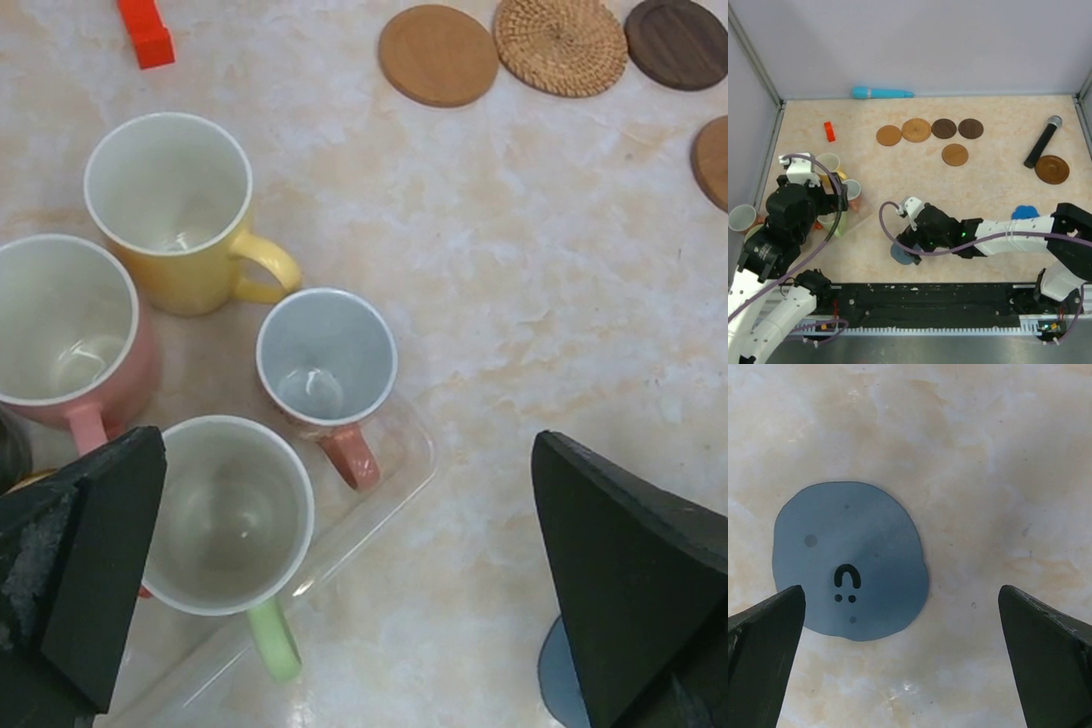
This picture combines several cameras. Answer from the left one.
- Estimate the real-world distance between point column 222, row 55 and the cups seen at column 172, row 204. In centimeters, please.
- around 14.7 cm
- Does the cups seen at column 172, row 204 or point column 718, row 689 sit farther from the camera?
- the cups seen at column 172, row 204
- Between point column 159, row 395 and point column 457, row 169, how far is it in centimeters?
- around 25.5 cm
